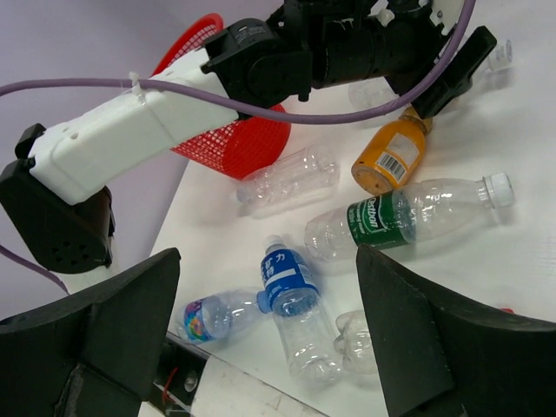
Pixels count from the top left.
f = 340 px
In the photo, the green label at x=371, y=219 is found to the right of the gripper.
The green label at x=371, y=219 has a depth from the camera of 14.7 in.
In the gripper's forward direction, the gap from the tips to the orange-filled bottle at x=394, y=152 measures 8.7 in.
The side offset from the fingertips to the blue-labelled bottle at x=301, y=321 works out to 1.3 in to the right.
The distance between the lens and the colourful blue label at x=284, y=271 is 17.0 in.
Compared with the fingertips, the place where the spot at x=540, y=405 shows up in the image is lower.
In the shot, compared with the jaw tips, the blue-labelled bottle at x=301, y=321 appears lower.
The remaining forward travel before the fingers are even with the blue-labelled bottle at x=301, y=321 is 3.5 in.
